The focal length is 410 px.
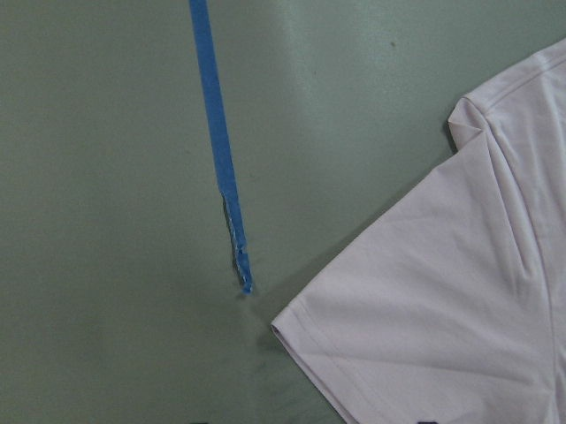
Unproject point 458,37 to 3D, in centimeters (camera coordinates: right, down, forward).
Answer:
(11.9, -12.0, 27.9)

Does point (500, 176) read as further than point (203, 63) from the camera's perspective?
Yes

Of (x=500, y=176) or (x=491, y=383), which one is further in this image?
(x=500, y=176)

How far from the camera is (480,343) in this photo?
0.24 meters

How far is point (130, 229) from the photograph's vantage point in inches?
8.38

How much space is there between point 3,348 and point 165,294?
77 millimetres

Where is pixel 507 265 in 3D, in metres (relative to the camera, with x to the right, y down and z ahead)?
(0.139, 0.032, 0.255)

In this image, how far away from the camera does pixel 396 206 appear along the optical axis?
24.6 cm

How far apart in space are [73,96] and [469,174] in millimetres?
236

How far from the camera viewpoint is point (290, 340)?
216mm

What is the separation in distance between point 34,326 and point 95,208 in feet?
0.21

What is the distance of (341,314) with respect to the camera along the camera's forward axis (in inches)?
8.94

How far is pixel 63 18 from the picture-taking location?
22.4cm

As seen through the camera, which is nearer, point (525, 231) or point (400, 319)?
point (400, 319)

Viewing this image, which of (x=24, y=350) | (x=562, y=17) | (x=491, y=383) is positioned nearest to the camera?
(x=24, y=350)

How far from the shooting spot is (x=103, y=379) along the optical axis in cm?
19.8

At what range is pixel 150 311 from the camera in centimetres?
20.8

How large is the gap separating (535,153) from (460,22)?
4.04 inches

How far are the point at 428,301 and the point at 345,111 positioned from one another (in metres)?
0.12

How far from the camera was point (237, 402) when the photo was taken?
0.21 metres

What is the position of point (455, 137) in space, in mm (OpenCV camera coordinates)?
(111, -50, 265)

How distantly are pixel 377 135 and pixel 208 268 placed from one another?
129 mm

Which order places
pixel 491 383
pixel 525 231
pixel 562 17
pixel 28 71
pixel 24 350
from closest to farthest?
pixel 24 350
pixel 28 71
pixel 491 383
pixel 525 231
pixel 562 17
